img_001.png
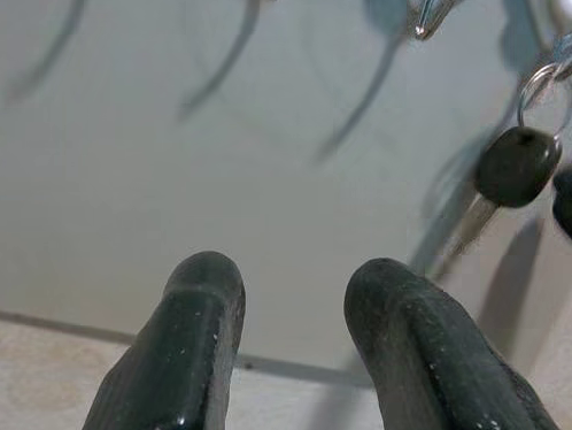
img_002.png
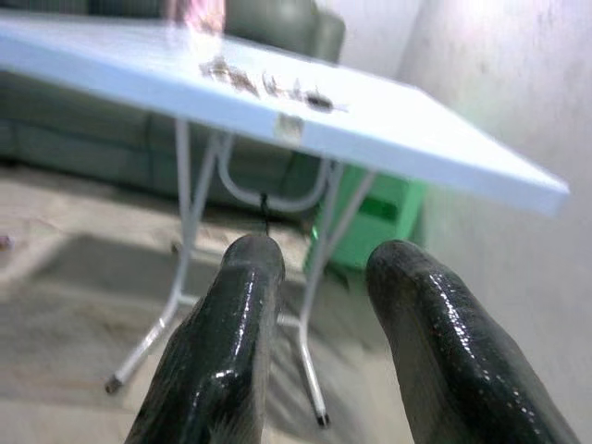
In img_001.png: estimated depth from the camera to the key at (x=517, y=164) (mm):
205
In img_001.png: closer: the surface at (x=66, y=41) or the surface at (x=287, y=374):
surface at (x=66, y=41)
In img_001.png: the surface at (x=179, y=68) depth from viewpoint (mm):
179
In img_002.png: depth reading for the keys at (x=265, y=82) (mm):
552
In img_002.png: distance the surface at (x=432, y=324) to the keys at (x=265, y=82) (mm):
540
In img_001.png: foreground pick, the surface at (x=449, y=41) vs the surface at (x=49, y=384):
surface at (x=449, y=41)
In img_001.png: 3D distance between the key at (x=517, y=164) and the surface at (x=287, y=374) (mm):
140
